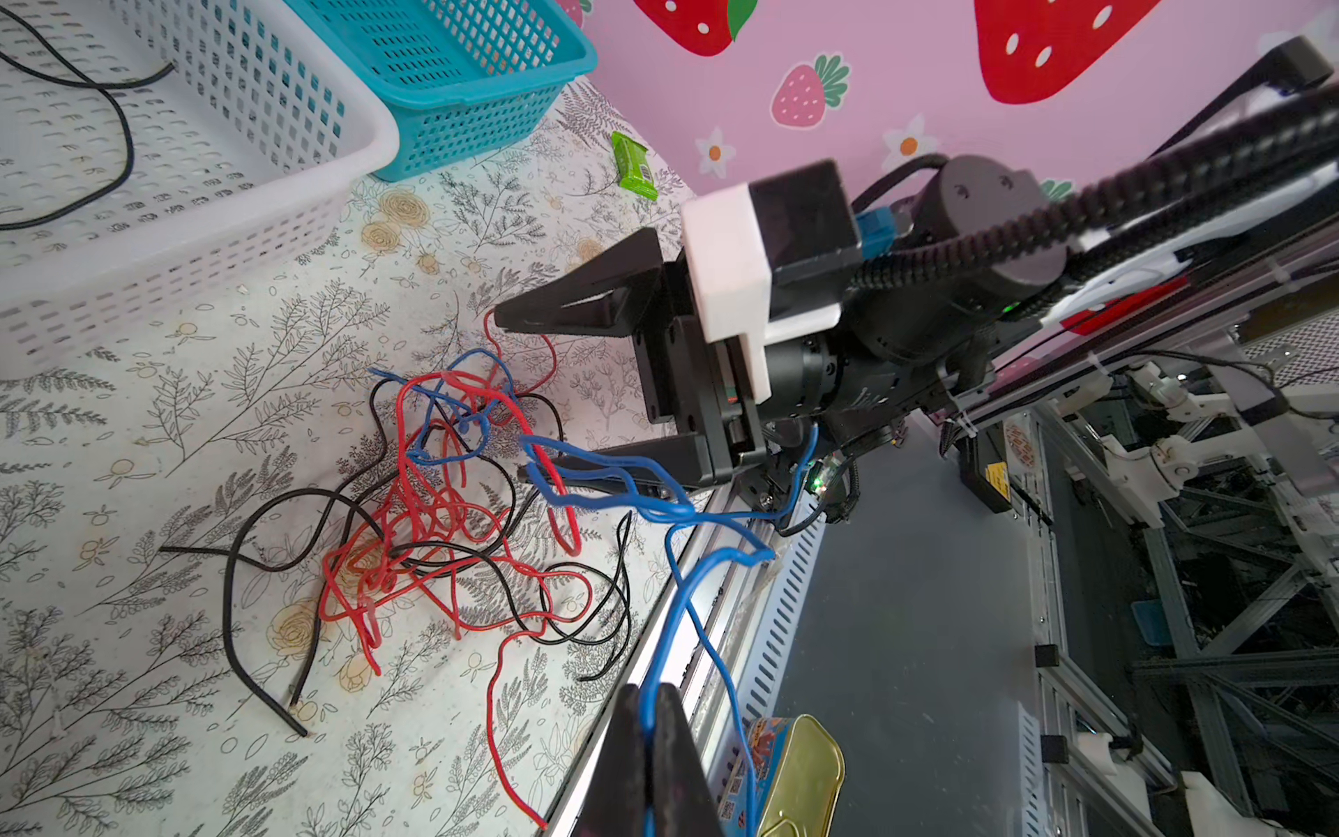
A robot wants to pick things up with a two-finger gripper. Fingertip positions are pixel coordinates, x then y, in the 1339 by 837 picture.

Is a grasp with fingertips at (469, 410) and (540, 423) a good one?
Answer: Yes

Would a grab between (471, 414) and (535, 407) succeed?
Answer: Yes

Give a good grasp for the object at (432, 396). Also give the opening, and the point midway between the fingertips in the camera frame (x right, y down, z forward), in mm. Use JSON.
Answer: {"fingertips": [[383, 421], [504, 414]], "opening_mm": 81, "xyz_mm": [-149, -11, 340]}

